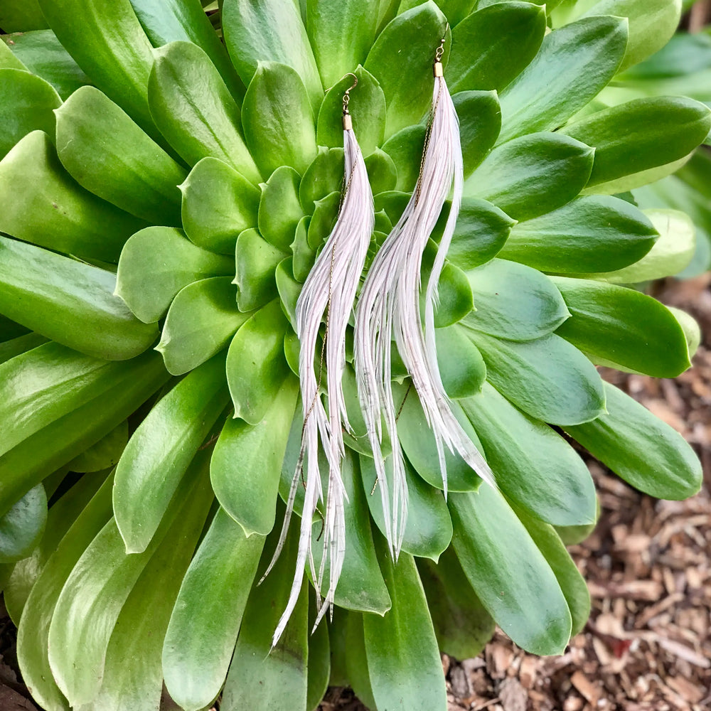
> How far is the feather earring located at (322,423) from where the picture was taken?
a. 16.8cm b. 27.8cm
b
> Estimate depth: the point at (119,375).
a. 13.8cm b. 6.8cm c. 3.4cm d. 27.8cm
d
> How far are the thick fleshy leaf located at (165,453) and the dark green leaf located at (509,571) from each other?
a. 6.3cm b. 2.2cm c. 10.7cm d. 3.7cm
c
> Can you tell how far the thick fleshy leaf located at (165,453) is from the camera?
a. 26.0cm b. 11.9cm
a
